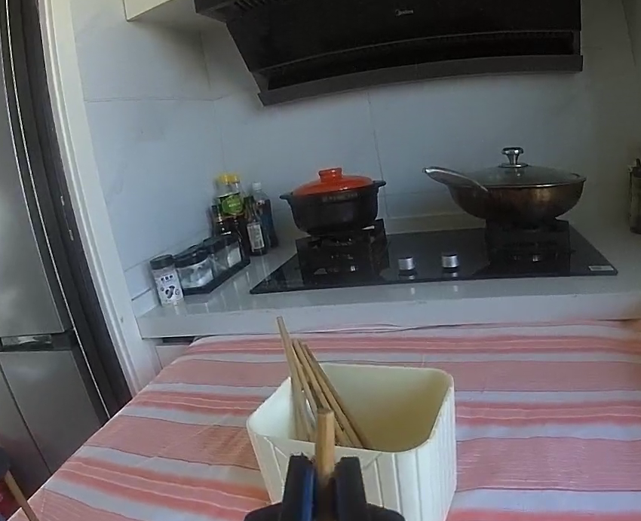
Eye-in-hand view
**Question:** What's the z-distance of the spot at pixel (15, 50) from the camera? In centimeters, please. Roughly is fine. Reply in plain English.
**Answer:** The spot at pixel (15, 50) has a depth from the camera of 78 cm.

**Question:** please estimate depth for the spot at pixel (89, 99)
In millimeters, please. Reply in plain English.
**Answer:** The distance between the lens and the spot at pixel (89, 99) is 881 mm.

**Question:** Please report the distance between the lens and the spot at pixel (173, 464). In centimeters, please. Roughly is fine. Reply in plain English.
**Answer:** The spot at pixel (173, 464) sits 52 cm from the camera.

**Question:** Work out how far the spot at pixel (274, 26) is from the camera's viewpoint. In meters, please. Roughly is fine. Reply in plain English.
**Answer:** The camera is separated from the spot at pixel (274, 26) by 1.09 m.

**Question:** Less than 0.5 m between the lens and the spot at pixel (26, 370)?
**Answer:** No.

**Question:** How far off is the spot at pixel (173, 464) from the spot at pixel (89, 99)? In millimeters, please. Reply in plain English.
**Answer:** The vector from the spot at pixel (89, 99) to the spot at pixel (173, 464) has a length of 781 mm.

